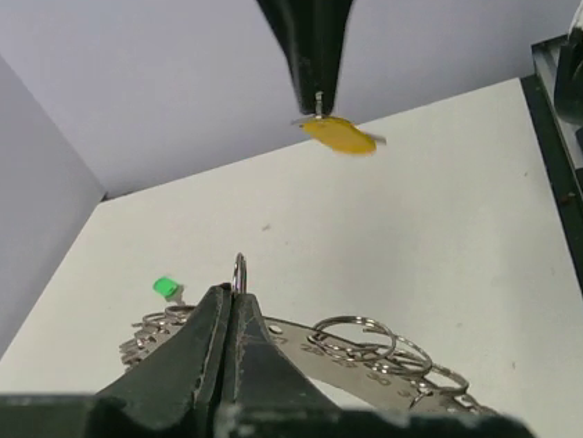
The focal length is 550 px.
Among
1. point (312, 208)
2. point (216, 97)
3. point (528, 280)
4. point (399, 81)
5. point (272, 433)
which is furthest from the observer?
point (216, 97)

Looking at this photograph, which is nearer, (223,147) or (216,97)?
(216,97)

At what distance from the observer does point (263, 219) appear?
0.703m

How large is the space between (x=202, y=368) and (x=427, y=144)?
2.054ft

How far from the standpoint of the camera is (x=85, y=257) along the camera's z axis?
0.831 meters

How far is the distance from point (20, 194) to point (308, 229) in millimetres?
479

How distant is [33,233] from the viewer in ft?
2.732

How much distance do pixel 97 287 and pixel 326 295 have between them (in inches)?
14.34

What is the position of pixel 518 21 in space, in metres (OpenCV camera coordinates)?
(0.284, -0.247, 0.711)

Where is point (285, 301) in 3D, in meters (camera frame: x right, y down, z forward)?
(-0.006, 0.087, 0.572)

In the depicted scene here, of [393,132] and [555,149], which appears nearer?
[555,149]

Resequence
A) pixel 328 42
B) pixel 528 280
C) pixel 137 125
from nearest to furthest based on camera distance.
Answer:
pixel 328 42, pixel 528 280, pixel 137 125

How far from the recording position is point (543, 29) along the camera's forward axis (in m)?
0.713

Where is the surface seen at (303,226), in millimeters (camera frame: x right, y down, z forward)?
(14, 10, 657)

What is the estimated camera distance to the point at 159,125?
2.945 feet

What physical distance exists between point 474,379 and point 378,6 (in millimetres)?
499

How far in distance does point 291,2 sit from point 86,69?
2.426ft

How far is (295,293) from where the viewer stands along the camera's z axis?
57.5 cm

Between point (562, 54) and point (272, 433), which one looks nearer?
point (272, 433)

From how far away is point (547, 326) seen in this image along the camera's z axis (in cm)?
43.2

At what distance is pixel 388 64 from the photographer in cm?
77.2

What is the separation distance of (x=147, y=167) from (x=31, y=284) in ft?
0.938

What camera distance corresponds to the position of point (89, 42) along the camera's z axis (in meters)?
0.817
